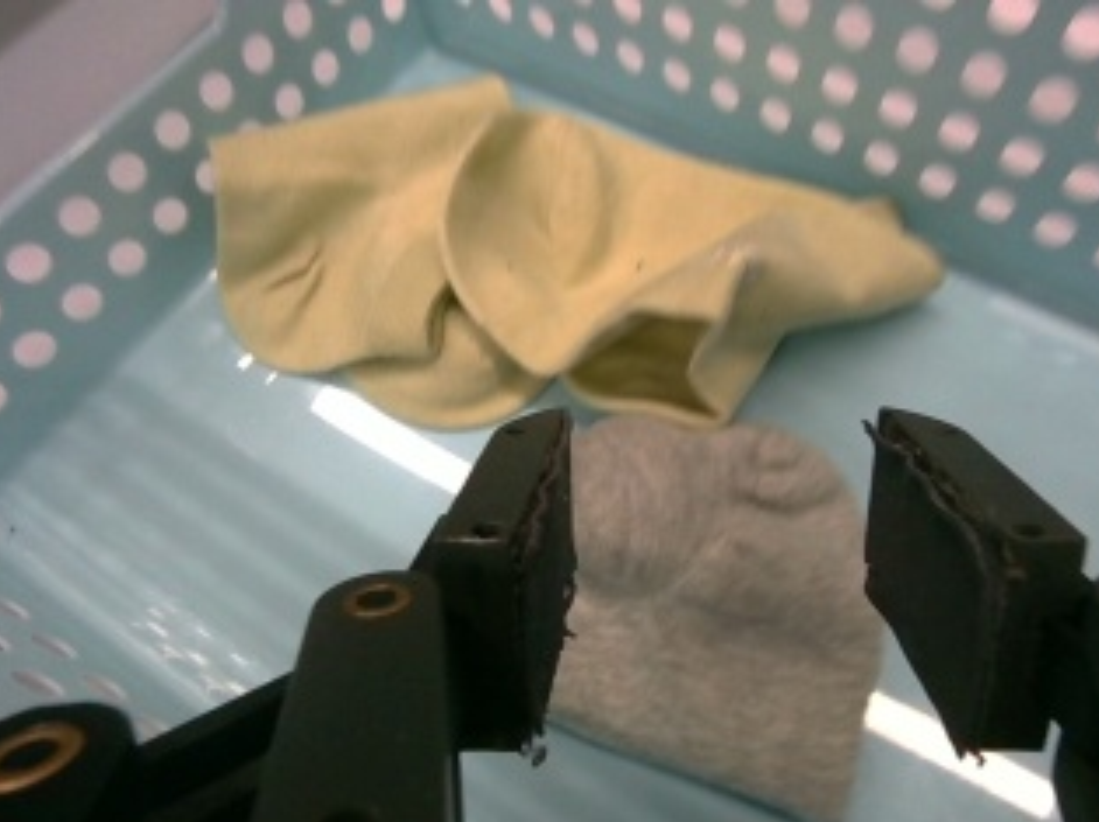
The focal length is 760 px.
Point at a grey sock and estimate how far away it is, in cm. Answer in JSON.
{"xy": [719, 655], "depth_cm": 15.5}
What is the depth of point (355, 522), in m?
0.18
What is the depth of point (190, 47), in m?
0.18
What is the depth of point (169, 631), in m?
0.17
